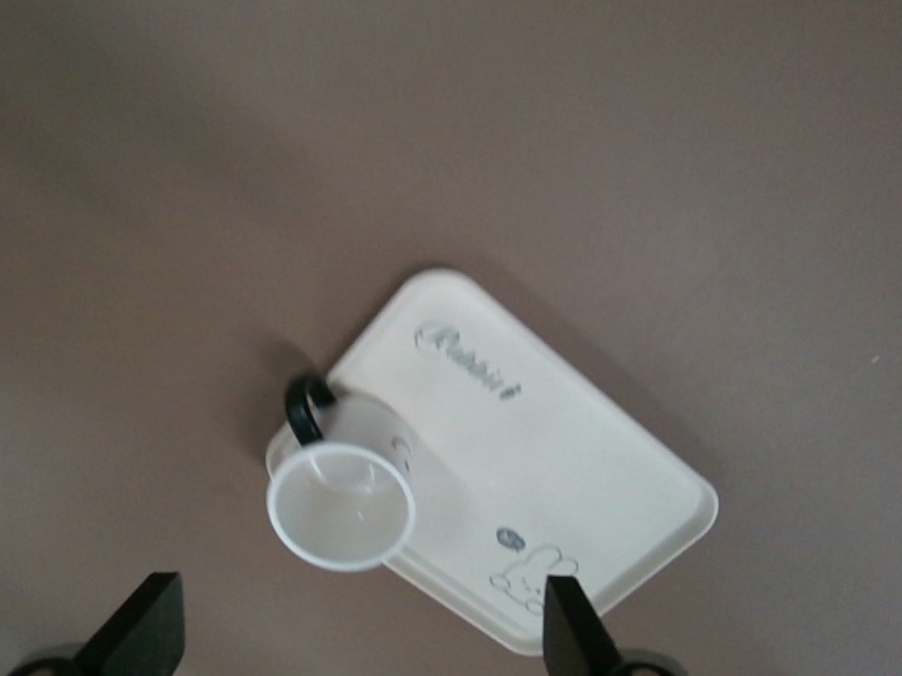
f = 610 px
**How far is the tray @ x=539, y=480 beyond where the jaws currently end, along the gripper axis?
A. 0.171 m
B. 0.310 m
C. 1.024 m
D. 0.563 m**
B

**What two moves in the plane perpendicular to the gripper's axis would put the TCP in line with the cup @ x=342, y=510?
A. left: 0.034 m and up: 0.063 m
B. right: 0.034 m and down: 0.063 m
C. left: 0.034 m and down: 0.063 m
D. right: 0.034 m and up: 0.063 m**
C

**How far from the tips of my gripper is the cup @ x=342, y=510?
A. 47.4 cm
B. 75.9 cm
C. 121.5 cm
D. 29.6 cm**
D

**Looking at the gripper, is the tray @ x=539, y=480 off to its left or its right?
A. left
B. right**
B

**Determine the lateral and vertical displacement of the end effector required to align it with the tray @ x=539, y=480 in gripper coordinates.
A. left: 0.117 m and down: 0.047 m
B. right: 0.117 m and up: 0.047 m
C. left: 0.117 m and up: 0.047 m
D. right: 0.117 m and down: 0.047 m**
D

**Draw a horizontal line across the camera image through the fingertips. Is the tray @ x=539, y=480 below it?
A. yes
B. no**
B

